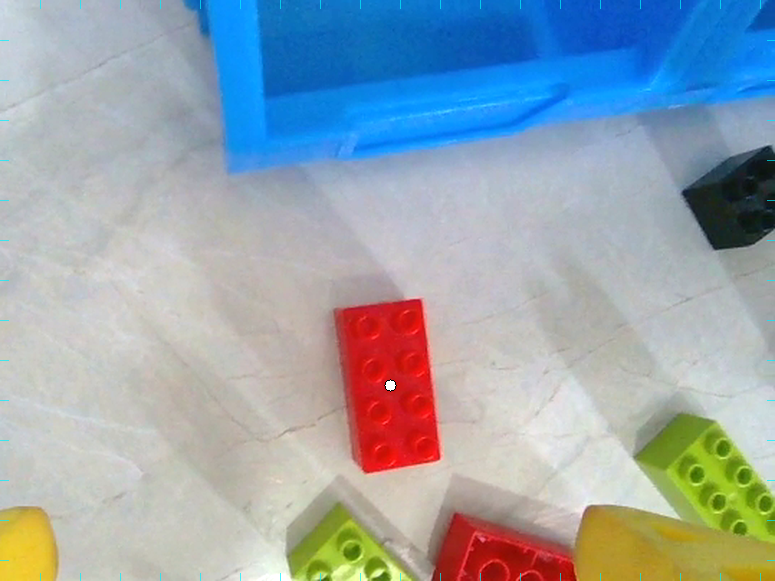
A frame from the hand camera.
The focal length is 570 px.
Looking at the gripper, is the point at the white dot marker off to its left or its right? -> right
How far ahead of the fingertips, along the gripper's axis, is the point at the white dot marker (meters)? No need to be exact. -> 0.11m
